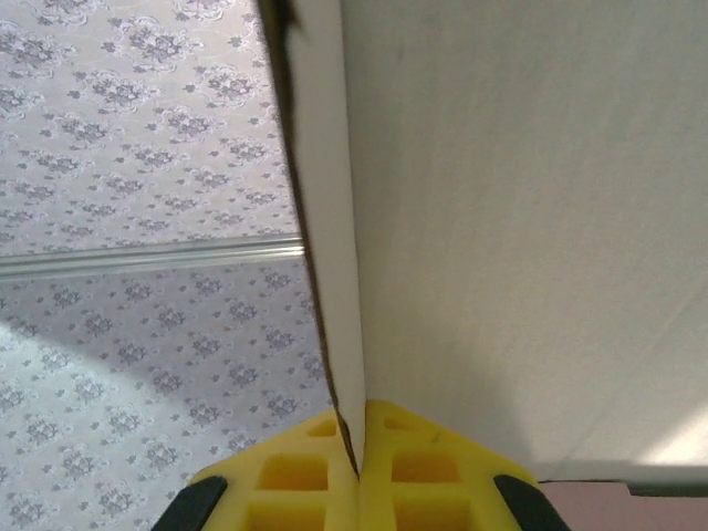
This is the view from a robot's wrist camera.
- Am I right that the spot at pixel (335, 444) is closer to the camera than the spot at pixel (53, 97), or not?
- yep
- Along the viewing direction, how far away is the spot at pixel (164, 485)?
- 0.672 m
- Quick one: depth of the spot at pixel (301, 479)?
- 0.073 m
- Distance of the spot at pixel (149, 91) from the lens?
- 0.503 m
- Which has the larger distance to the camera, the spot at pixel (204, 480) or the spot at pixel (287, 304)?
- the spot at pixel (287, 304)
